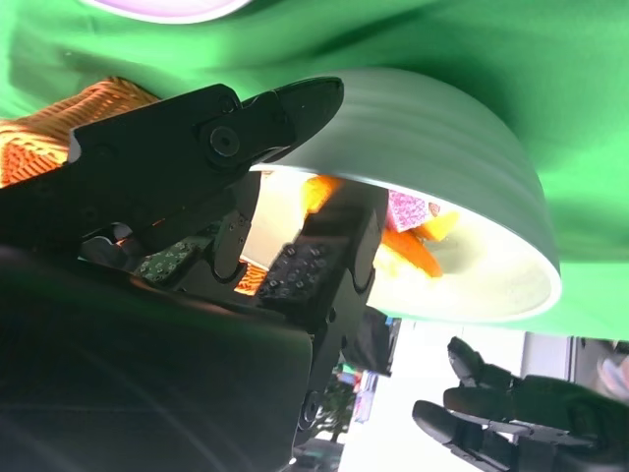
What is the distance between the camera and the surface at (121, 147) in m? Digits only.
0.066
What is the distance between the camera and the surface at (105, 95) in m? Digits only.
0.268
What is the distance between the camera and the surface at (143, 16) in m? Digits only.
0.179
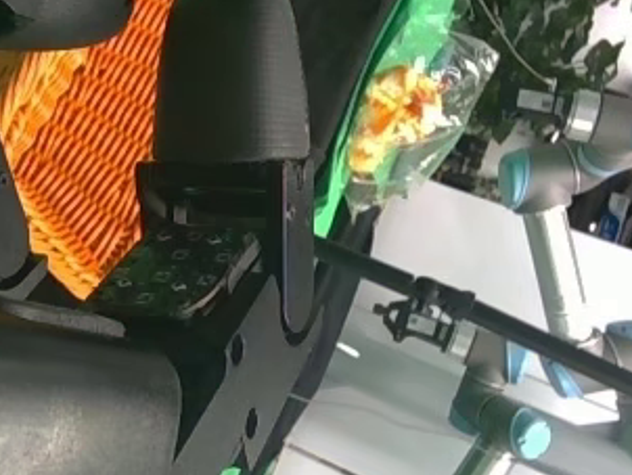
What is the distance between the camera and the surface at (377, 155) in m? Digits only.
1.073
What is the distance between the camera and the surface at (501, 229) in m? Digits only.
2.005
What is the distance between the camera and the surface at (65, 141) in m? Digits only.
0.466
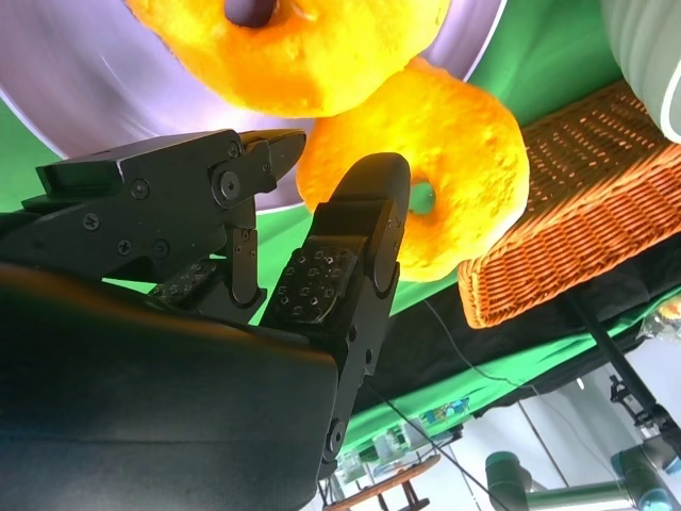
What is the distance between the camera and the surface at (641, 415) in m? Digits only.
1.167
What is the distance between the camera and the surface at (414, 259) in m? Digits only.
0.189
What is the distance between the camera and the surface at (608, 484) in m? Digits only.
1.132
